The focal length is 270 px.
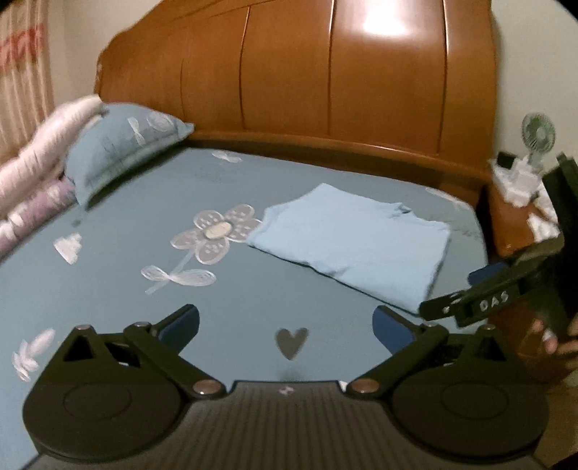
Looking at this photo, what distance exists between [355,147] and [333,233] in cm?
27.6

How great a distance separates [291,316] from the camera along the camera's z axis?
310 millimetres

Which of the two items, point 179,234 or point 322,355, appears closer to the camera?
point 322,355

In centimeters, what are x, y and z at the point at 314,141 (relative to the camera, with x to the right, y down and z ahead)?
(6.5, -24.5, 60.6)

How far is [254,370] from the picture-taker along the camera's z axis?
25.8 centimetres

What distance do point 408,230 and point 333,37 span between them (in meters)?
0.465

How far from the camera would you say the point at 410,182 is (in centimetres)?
55.2

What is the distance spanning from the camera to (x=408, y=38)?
0.400m

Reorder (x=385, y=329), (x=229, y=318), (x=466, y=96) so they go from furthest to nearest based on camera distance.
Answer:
(x=466, y=96)
(x=229, y=318)
(x=385, y=329)

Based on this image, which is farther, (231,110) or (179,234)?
(231,110)

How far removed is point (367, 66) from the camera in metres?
0.471

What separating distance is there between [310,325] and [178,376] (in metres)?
0.249

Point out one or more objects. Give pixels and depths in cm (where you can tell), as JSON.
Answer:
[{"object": "light blue garment", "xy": [354, 239], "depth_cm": 37.8}, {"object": "small fan", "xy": [538, 132]}, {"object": "rolled pale quilt", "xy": [47, 145]}, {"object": "wooden nightstand", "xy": [513, 224], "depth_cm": 37.5}, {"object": "bed", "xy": [126, 289], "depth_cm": 35.3}, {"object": "wooden headboard", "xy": [325, 72], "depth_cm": 52.3}]

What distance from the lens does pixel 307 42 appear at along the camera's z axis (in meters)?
0.505

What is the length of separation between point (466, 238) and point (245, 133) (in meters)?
0.602

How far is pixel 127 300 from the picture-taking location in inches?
13.31

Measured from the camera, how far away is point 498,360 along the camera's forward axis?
6.2 cm

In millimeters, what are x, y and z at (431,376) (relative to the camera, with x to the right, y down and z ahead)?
(39, 36, 59)
